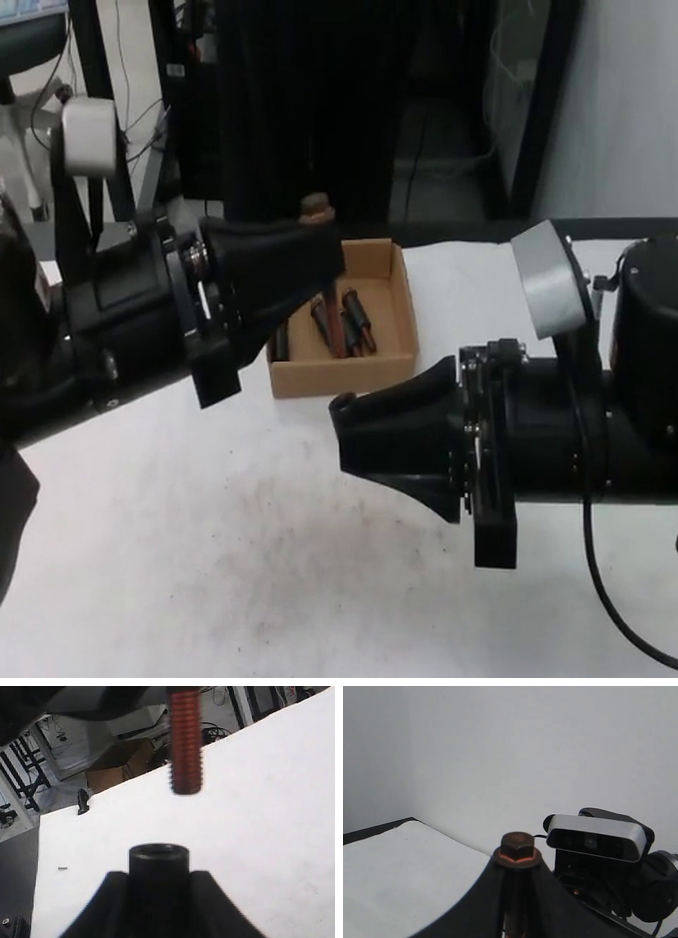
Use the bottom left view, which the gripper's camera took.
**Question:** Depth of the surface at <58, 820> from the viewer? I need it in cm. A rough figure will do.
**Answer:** 70 cm from the camera.

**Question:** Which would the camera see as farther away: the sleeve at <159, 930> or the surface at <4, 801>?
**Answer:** The surface at <4, 801> is further.

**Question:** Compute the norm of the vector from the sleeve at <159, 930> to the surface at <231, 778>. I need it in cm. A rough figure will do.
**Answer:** It comes to 50 cm.

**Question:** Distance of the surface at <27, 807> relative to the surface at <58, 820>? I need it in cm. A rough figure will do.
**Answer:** ~210 cm

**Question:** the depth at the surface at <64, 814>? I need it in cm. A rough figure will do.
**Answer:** About 71 cm.

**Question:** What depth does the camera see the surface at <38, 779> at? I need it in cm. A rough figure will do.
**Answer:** It's 286 cm away.

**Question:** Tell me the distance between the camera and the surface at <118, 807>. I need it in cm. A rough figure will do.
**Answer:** I'd estimate 66 cm.

